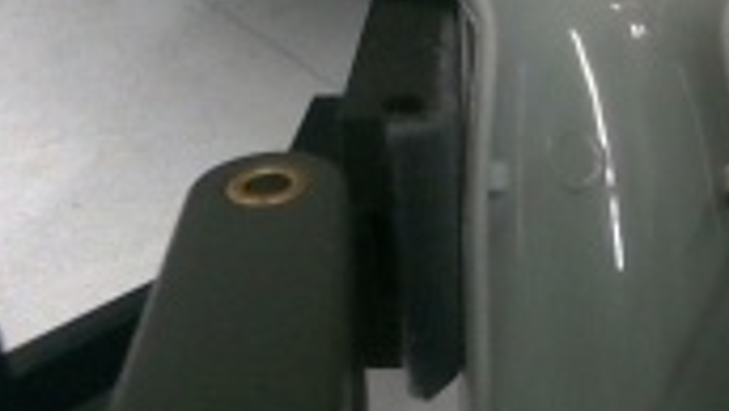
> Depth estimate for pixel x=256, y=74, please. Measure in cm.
12.6
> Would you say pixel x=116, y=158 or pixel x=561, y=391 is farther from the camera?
pixel x=116, y=158
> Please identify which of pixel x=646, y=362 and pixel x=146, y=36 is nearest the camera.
pixel x=646, y=362
